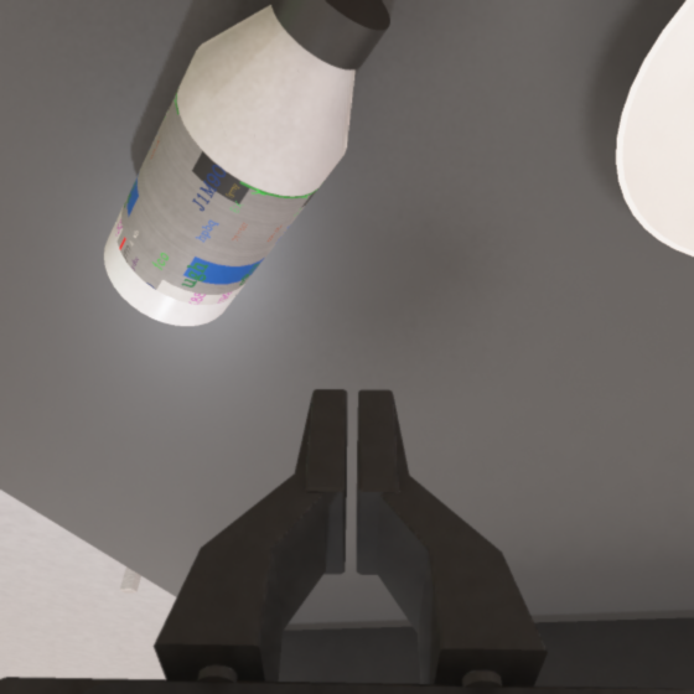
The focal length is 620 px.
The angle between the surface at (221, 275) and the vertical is 63°.
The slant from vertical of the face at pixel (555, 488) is 90°.
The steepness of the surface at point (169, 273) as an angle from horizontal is 9°.
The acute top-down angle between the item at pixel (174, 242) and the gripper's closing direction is 57°.
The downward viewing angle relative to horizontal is 39°.
